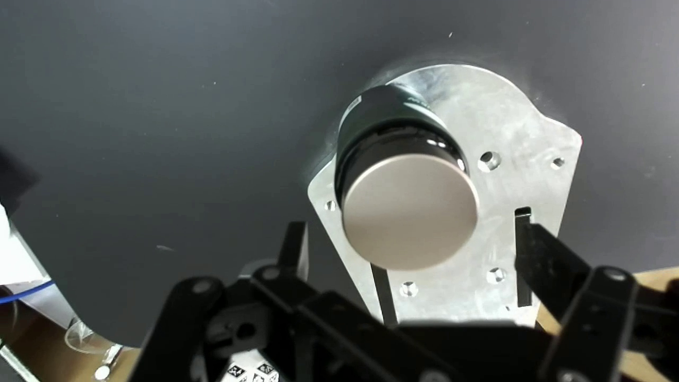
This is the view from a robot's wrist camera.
1. Measure how far the bottle at [408, 209] and the silver metal plate at [478, 107] are from each other.
Around 12.8 centimeters.
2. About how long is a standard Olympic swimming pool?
50 metres
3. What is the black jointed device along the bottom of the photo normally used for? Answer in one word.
Gripping
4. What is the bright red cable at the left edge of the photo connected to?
The cable is blue, not red.
5. I need to know which of the black table at [185, 132] and the bottle at [408, 209] is farther from the camera.
The black table.
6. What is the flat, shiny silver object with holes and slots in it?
It is a metal plate.
